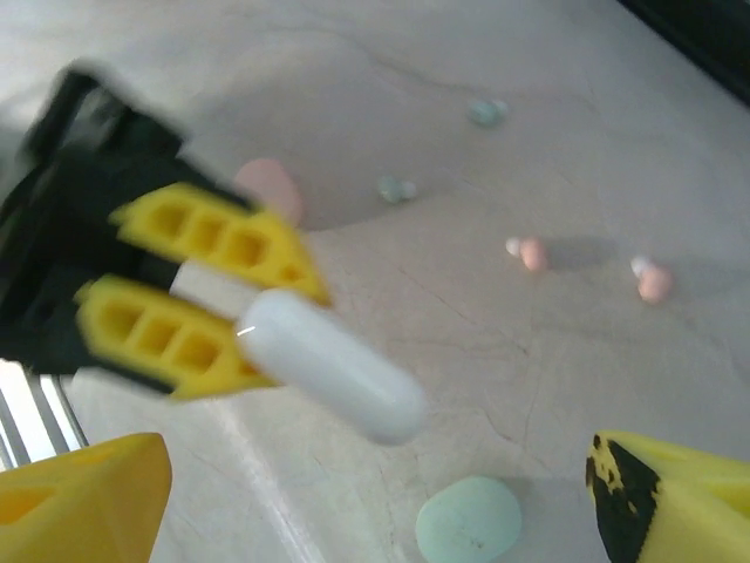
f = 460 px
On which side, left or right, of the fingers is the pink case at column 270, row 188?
From what I can see, left.

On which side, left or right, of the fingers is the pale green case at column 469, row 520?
From what I can see, right.

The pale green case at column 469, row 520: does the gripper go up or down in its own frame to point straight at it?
The gripper should go down.

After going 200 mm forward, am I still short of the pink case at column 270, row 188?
yes

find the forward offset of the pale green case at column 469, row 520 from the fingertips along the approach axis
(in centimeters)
Something like 10 cm.

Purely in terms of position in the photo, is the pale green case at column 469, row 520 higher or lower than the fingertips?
In the photo, the pale green case at column 469, row 520 appears lower than the fingertips.

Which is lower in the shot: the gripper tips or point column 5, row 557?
In the shot, point column 5, row 557 appears lower than the gripper tips.

